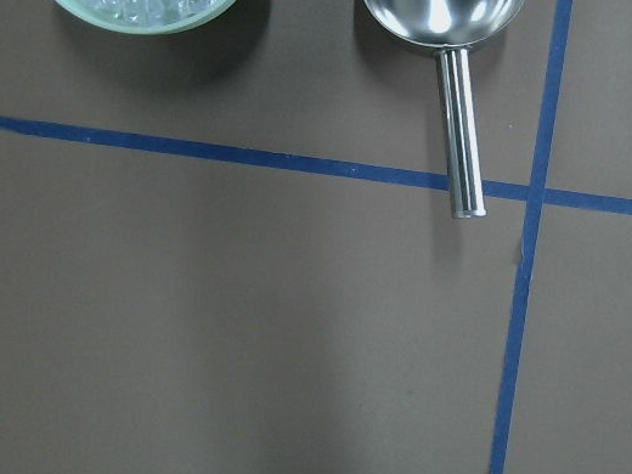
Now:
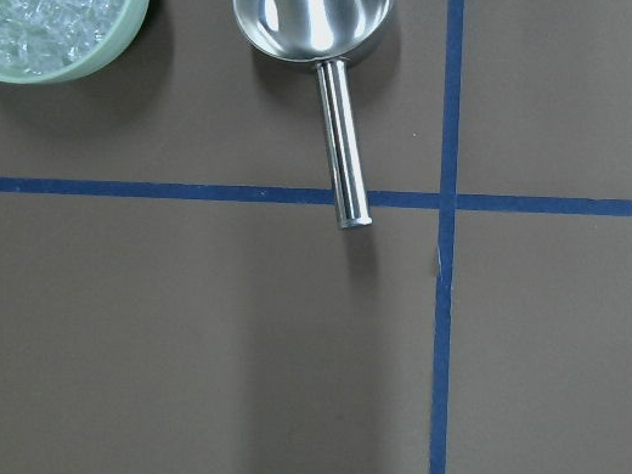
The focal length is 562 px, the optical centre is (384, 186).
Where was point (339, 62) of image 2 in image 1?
[463, 51]
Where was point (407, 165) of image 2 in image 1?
[501, 156]
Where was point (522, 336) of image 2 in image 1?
[591, 327]
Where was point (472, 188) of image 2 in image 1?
[560, 184]
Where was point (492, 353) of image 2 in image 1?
[562, 341]
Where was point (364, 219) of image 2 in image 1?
[480, 211]
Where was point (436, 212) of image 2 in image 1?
[524, 203]
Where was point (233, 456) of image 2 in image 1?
[303, 423]
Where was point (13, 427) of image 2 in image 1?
[71, 384]
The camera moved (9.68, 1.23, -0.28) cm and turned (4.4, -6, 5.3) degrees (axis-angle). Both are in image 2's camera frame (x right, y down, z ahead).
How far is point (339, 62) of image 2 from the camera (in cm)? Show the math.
In image 1: (463, 51)
Lens distortion: small
With the camera's turn undone = (463, 51) rotated by (-4.4, 6, -5.3) degrees = (511, 84)
Disparity in x = 511 - 339 = 172 px
Pixels from centre = 511 - 384 = 127 px
Depth = (focal length · move right - pixels from centre · move ahead) / disparity = (562 · 9.68 - 127 · (-0.28)) / 172 = (5440.16 - (-35.56)) / 172 = 5475.72 / 172 = 31.8 cm
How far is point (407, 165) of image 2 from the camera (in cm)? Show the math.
In image 1: (501, 156)
Lens distortion: small
With the camera's turn undone = (501, 156) rotated by (-4.4, 6, -5.3) degrees = (562, 185)
Disparity in x = 562 - 407 = 155 px
Pixels from centre = 562 - 384 = 178 px
Depth = (focal length · move right - pixels from centre · move ahead) / disparity = (562 · 9.68 - 178 · (-0.28)) / 155 = (5440.16 - (-49.84)) / 155 = 5490 / 155 = 35.4 cm
